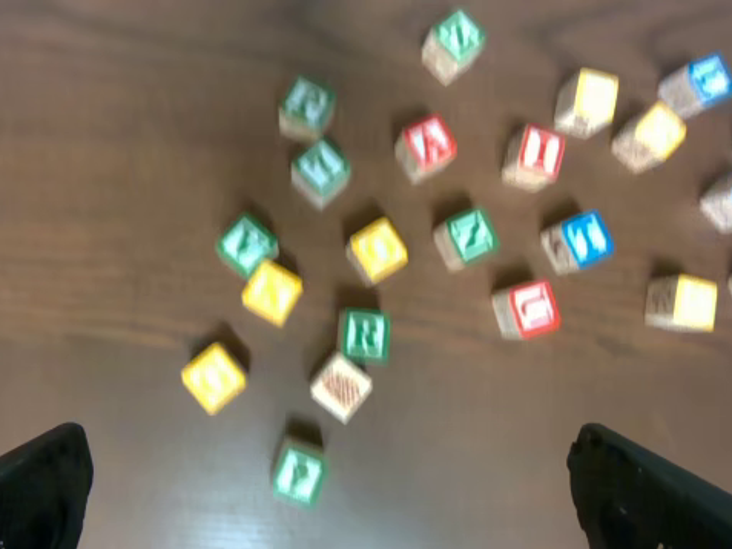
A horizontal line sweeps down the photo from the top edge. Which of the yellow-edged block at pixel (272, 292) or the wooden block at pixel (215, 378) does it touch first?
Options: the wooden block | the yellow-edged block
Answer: the yellow-edged block
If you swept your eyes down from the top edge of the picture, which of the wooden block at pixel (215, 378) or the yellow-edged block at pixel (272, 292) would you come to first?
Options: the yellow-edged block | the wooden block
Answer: the yellow-edged block
